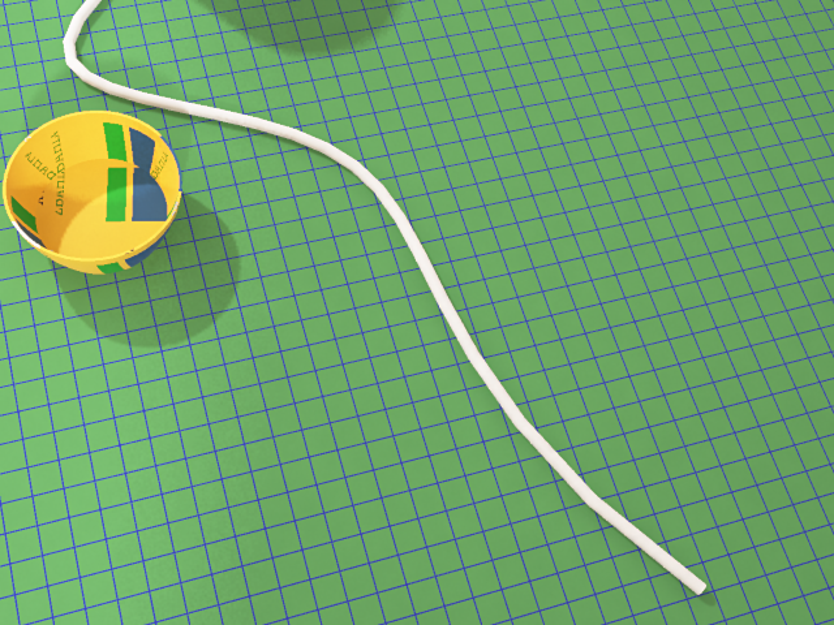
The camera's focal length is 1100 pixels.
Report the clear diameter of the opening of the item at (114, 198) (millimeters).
71 mm
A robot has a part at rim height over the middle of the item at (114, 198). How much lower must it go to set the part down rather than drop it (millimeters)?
26 mm
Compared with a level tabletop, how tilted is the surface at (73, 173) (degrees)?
1°
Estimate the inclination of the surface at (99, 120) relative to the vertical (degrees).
11°
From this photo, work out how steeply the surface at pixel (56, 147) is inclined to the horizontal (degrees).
73°
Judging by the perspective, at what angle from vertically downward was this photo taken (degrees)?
25°
